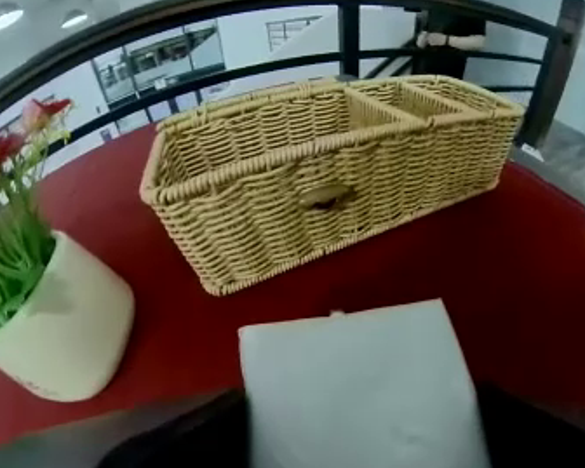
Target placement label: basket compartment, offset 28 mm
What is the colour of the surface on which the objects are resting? Dark red
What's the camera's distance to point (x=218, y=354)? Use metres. 0.173 m
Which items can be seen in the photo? A wicker basket, a white pot with red flowers, a white object near the gripper, a dark railing and part of a person are visible.
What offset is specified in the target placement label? 28 mm
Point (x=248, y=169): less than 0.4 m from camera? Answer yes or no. Yes
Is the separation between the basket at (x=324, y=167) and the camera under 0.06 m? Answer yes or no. No
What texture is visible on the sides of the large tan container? The sides have a woven, wicker-like texture.
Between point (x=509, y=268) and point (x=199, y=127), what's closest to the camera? Point (x=509, y=268)
